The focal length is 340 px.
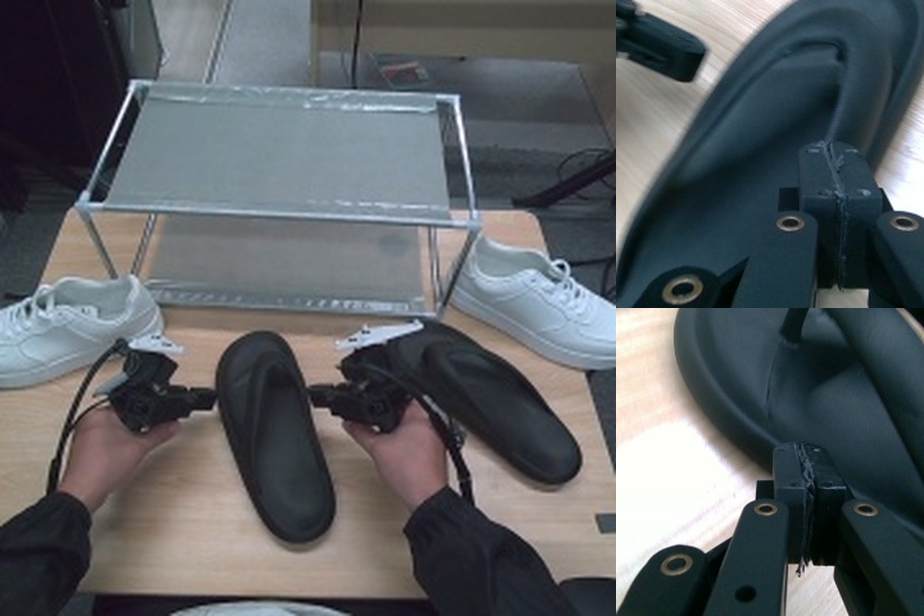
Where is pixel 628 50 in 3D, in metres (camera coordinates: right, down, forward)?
(-0.076, -0.057, 0.189)

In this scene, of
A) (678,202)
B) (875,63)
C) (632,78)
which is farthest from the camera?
(632,78)

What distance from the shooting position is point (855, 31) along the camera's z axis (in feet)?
0.575

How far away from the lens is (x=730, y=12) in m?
0.267

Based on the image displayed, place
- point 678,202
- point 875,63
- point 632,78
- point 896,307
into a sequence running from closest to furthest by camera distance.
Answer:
point 896,307
point 875,63
point 678,202
point 632,78

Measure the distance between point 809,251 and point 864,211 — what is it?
2.1cm

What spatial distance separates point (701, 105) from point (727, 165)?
0.188ft

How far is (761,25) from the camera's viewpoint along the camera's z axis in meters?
0.247

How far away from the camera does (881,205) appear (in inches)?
3.02

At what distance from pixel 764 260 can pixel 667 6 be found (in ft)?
0.974

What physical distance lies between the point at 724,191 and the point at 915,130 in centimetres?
11.1

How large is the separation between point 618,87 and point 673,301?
0.261 m

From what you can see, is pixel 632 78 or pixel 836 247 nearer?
pixel 836 247

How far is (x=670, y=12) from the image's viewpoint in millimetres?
297

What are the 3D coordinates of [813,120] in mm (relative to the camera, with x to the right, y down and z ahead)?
(24, -18, 177)

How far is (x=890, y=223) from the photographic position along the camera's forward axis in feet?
0.231

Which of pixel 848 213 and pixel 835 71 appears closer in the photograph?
pixel 848 213

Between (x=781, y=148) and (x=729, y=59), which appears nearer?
(x=781, y=148)

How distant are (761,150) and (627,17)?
107 mm

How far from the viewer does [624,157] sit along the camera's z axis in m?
0.246

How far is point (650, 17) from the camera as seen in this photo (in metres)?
0.198

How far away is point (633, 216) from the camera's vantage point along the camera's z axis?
215 mm

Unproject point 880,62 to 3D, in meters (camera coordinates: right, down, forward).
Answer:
(0.056, -0.046, 0.164)
